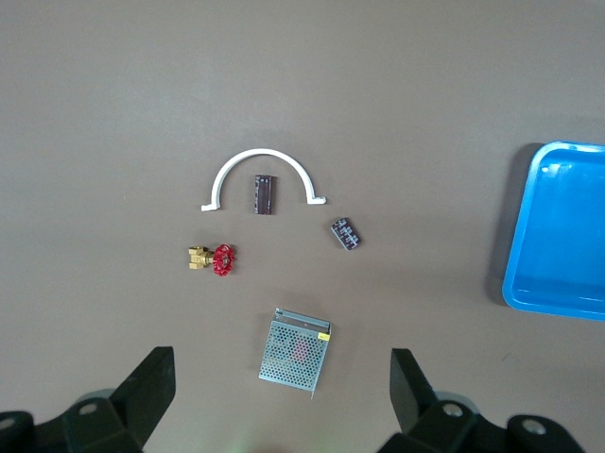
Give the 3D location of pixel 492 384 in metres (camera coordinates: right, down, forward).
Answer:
(0.327, 0.269, 0.633)

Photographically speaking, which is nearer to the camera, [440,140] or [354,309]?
[440,140]

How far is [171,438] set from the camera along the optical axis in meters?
0.70

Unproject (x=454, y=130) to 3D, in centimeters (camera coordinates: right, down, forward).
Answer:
(23.0, -15.5, 56.4)

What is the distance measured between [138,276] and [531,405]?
0.72m

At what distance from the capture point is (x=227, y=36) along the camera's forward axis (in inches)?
22.11

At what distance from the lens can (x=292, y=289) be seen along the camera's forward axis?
0.63 meters

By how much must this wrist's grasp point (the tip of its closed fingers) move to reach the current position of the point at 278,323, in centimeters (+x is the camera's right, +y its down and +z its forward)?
(-3.4, 9.1, 44.0)

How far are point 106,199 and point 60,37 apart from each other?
0.26 m

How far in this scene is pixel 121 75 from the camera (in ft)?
1.91

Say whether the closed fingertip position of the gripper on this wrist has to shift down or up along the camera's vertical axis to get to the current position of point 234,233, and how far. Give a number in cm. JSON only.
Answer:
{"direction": "up", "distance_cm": 5.7}

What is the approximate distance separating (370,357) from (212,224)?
1.173 ft

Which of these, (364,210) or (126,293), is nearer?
(364,210)

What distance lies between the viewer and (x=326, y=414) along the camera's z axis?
665 millimetres

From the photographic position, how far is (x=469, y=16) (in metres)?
0.53

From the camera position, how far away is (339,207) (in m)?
0.60

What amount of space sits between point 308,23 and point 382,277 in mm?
418

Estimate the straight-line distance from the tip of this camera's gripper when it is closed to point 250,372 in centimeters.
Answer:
54.2

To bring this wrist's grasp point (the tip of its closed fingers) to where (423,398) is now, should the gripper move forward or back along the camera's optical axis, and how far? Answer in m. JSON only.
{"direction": "back", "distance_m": 0.049}

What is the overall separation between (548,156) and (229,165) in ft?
1.61

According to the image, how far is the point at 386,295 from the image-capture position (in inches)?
24.35

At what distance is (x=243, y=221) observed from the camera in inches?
24.14

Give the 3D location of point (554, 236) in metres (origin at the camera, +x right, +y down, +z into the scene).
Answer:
(0.398, 0.009, 0.580)

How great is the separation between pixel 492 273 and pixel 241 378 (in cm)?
47.5
